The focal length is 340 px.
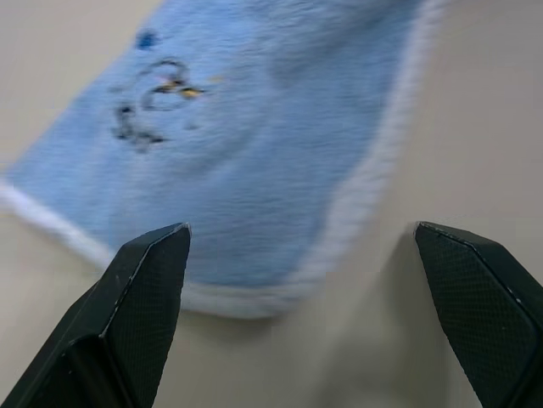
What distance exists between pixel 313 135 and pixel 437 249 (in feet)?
0.167

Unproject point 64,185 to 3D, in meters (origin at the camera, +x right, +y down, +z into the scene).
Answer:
(-0.095, -0.009, 0.152)

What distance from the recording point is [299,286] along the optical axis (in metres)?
0.099

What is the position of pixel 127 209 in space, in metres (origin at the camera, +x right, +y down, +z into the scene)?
(-0.056, 0.001, 0.131)

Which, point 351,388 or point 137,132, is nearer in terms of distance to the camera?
point 351,388

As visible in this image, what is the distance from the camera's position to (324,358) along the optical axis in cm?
9.3

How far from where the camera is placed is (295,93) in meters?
0.119

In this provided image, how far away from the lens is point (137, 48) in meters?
0.163

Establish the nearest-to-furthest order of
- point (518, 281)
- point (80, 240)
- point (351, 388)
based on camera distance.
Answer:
1. point (518, 281)
2. point (351, 388)
3. point (80, 240)

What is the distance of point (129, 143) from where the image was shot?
0.471 feet

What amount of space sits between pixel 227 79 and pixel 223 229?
6.3cm

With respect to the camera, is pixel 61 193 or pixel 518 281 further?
pixel 61 193

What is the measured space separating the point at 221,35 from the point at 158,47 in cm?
3.3

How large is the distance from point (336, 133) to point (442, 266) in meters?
0.051

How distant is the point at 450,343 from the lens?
0.267 feet

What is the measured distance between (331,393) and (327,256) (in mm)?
37

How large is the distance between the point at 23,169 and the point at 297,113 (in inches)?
5.67

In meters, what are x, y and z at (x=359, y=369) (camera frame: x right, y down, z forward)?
(0.024, 0.044, 0.090)

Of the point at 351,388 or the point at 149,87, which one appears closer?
the point at 351,388

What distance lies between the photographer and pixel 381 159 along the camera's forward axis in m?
0.104

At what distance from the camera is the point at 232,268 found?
10.2cm

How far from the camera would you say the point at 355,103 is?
0.111m

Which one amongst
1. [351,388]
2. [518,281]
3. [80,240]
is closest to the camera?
[518,281]
